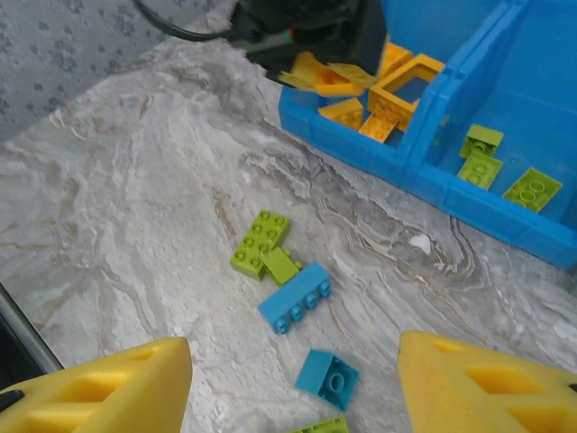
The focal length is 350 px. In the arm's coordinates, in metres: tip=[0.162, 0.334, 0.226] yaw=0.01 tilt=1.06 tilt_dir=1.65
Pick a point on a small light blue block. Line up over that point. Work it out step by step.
Small light blue block: pixel (327, 377)
Going straight down, the gripper lands at: (325, 421)
Offset right in the image: about 0.003 m
Offset up in the image: about 0.028 m
Image right, in the arm's axes = (cos(yaw), sin(yaw)) = (cos(0.01), sin(0.01)) = (1.000, 0.010)
Image up, in the arm's axes = (-sin(yaw), cos(yaw)) = (-0.010, 1.000)
Move = offset right * image right + offset up * image up = 0.003 * (1.000, 0.010) + 0.028 * (-0.010, 1.000) = (0.003, 0.028) m
Target = tip + move = (0.162, 0.334) + (0.003, 0.028) = (0.165, 0.362) m
Length of the move = sqrt(0.003^2 + 0.028^2) = 0.028 m
Lined up to begin with (within 0.02 m)? 0.028 >= 0.02, so no
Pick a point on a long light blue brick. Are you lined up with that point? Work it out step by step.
Long light blue brick: pixel (296, 297)
Going straight down, the gripper lands at: (325, 421)
Offset right in the image: about -0.017 m
Offset up in the image: about 0.088 m
Image right, in the arm's axes = (cos(yaw), sin(yaw)) = (cos(0.01), sin(0.01)) = (1.000, 0.010)
Image up, in the arm's axes = (-sin(yaw), cos(yaw)) = (-0.010, 1.000)
Move = offset right * image right + offset up * image up = -0.017 * (1.000, 0.010) + 0.088 * (-0.010, 1.000) = (-0.018, 0.088) m
Target = tip + move = (0.162, 0.334) + (-0.018, 0.088) = (0.144, 0.422) m
Length of the move = sqrt((-0.018)^2 + 0.088^2) = 0.090 m
Lined up (within 0.02 m)? 0.090 >= 0.02, so no
